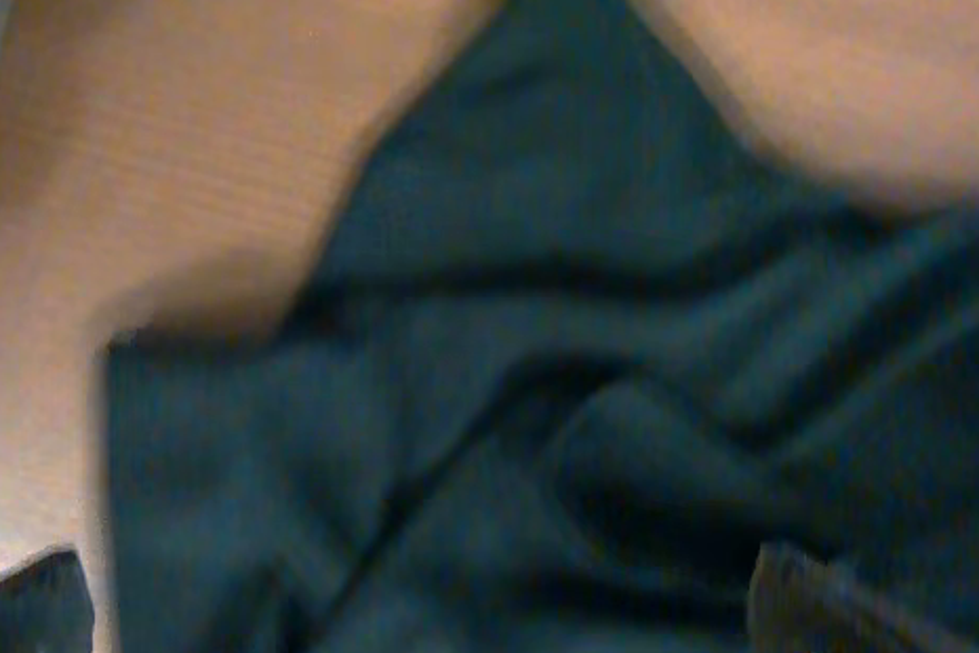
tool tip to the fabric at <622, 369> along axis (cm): 17.6
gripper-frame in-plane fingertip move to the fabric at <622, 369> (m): right 0.081, then down 0.062
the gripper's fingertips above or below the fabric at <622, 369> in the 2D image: below
